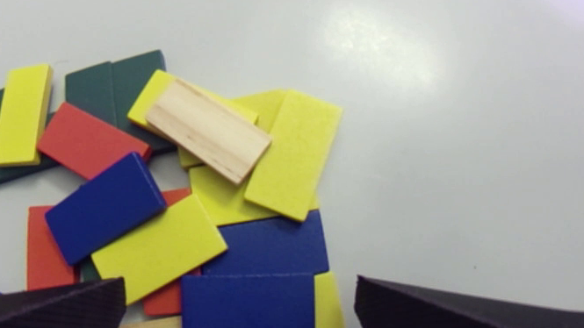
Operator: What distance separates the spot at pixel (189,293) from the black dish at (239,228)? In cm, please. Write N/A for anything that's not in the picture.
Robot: N/A
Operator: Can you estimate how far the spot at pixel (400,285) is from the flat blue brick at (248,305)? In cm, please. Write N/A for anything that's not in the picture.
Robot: About 4.9 cm apart.
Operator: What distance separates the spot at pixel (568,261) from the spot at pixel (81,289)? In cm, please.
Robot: Roughly 18.1 cm.
